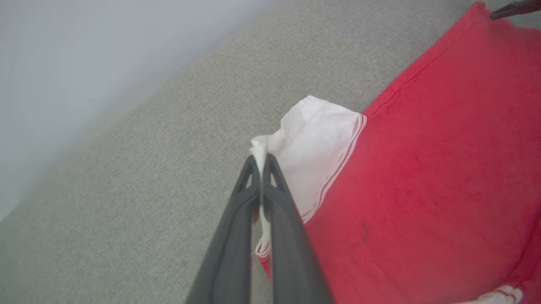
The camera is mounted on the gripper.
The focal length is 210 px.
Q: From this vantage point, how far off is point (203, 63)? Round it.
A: Maybe 32 cm.
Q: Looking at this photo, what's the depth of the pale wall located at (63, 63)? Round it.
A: It's 34 cm away.
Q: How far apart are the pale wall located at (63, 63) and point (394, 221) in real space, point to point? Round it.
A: 55 cm or so.
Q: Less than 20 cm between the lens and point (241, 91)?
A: Nope
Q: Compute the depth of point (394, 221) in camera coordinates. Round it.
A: The camera is 20 cm from point (394, 221).
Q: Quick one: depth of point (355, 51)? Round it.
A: Its depth is about 28 cm.
